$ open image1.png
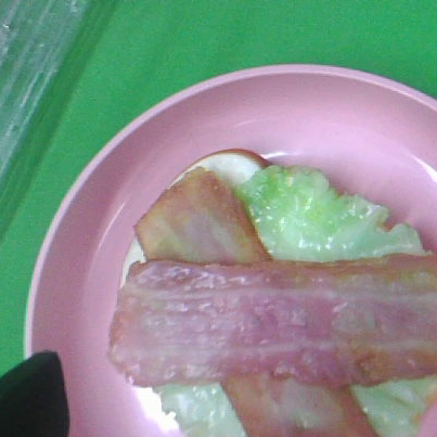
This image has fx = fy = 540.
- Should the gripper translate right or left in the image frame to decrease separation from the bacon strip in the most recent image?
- right
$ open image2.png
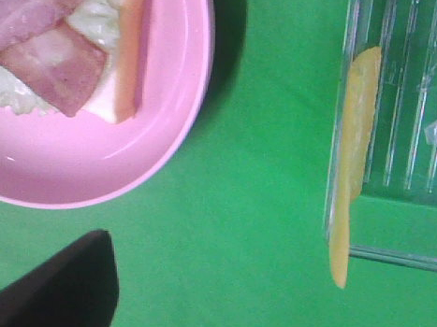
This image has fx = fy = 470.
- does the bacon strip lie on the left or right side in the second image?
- left
